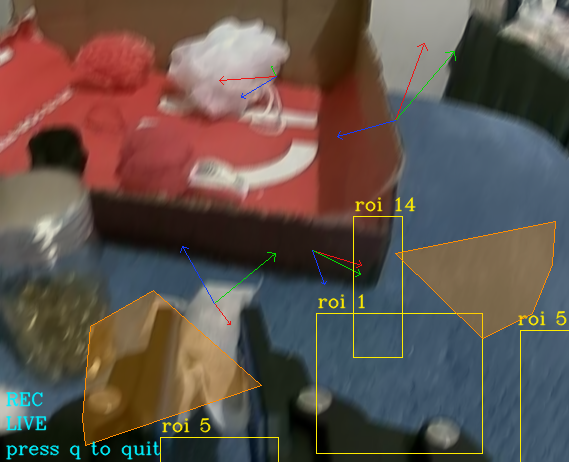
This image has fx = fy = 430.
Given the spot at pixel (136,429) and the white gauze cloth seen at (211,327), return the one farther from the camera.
The white gauze cloth seen at (211,327)
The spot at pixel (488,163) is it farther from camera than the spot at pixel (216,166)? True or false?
True
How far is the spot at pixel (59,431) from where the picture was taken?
Approximately 6.2 cm
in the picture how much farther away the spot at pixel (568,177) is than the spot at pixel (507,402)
Approximately 17.7 cm
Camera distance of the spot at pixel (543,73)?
Approximately 69.4 cm
